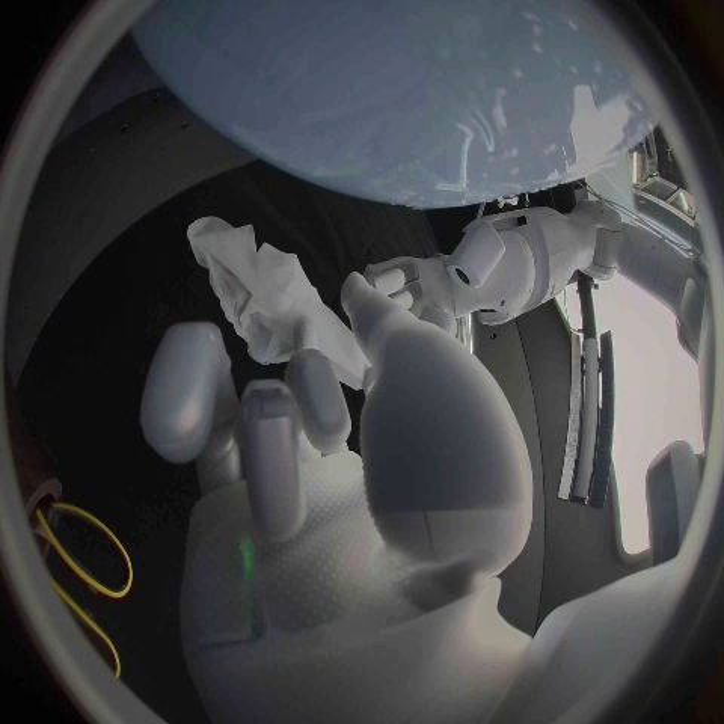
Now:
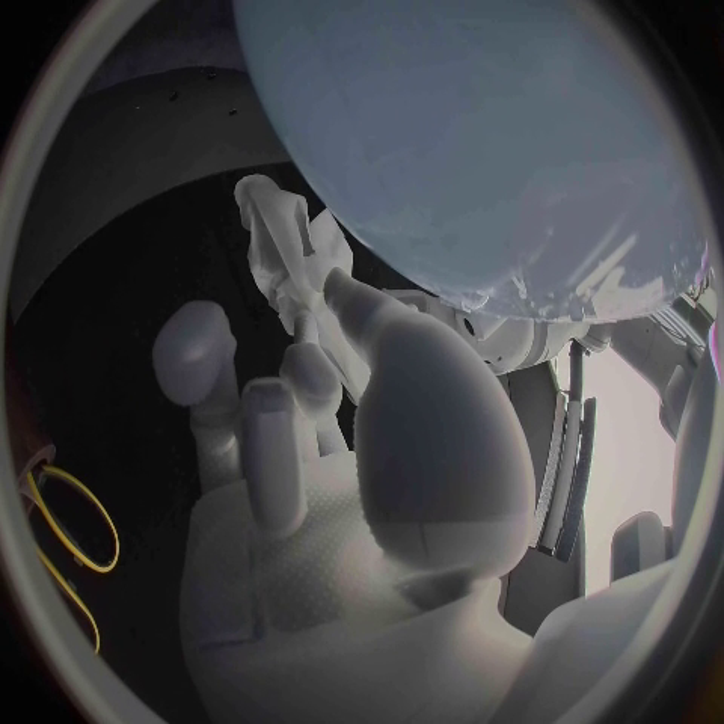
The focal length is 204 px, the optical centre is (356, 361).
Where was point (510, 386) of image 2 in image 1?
[522, 339]
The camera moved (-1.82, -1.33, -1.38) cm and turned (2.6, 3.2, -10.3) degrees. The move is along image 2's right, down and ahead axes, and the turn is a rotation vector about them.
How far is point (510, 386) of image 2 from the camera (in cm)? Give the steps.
Same point in image 1: (522, 339)
Lens distortion: too large to triangulate
Estimated depth ≈ 154.2 cm
